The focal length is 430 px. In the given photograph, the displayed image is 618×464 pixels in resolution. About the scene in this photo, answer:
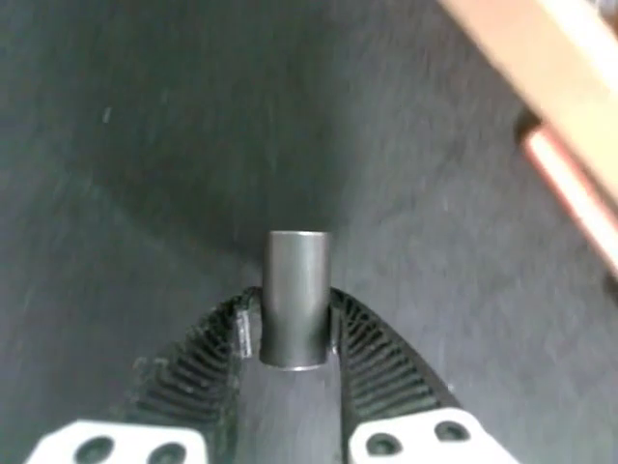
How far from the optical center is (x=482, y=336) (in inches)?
5.67

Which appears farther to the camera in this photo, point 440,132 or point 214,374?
point 440,132

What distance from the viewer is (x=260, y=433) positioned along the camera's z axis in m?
0.149

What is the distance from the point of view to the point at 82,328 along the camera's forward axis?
0.452ft

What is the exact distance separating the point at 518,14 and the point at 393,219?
0.201 feet

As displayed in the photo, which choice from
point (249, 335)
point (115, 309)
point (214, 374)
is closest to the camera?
point (214, 374)

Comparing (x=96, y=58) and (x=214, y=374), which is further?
(x=96, y=58)

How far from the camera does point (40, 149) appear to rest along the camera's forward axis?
12.5 cm

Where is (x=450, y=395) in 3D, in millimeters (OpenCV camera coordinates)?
(26, 32, 86)

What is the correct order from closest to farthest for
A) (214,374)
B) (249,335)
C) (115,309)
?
(214,374) → (249,335) → (115,309)

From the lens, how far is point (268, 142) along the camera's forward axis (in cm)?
12.7

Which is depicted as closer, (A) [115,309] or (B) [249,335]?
(B) [249,335]

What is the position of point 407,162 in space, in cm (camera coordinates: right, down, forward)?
(2.6, -2.1, 13.0)

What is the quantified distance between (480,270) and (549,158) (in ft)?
0.128

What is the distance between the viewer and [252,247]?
13.4 cm

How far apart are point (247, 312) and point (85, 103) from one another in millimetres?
74

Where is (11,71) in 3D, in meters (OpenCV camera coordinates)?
(-0.085, -0.045, 0.120)

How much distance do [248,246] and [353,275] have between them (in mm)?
34

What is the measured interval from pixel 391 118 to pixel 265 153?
3.8cm

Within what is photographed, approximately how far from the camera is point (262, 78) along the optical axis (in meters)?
0.123

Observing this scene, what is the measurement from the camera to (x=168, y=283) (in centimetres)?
13.5

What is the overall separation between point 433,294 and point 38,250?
12.2cm

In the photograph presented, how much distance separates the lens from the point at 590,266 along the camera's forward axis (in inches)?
5.49
